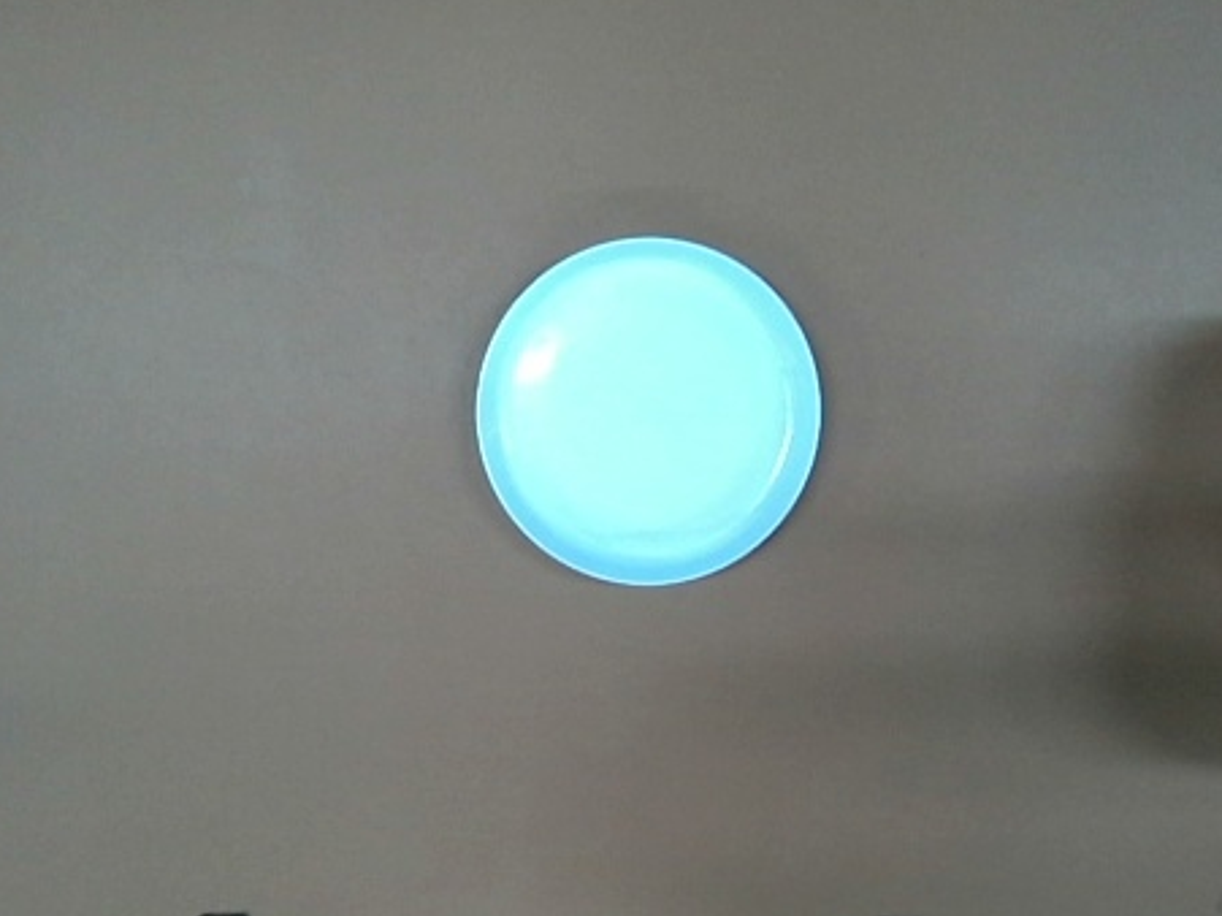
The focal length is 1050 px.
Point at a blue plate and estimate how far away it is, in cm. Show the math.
Position in the image: (648, 394)
Opposite edges: (648, 239), (648, 584)
Size in pixels = 584 - 239 = 345 px
Actual size: about 18.5 cm
Depth = focal length * actual size / size in pixels = 1050 * 18.5 / 345 = 56.3 cm
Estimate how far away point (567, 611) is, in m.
0.602
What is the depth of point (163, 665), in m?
0.611
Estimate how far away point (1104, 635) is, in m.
0.600
